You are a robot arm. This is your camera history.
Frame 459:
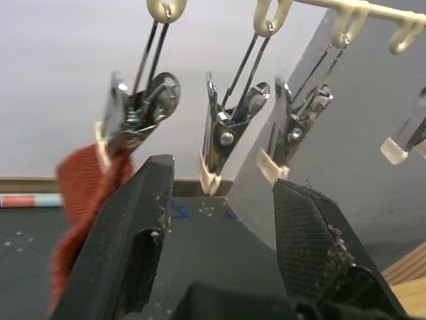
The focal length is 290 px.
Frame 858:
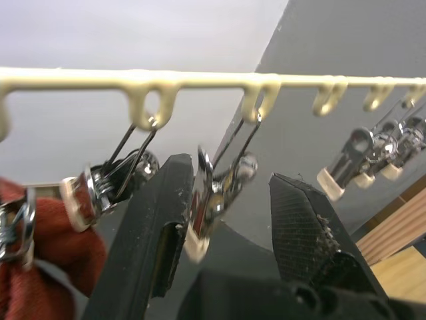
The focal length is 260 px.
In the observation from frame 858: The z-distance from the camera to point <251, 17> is 578 mm.
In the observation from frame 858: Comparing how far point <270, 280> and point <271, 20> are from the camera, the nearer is point <270, 280>.
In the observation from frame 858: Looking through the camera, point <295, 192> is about 85 mm away.
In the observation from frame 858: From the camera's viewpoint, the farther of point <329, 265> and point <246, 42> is point <246, 42>.
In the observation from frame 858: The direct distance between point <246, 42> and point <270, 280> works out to 643 mm.
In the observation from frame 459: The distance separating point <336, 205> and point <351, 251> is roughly 16 mm.
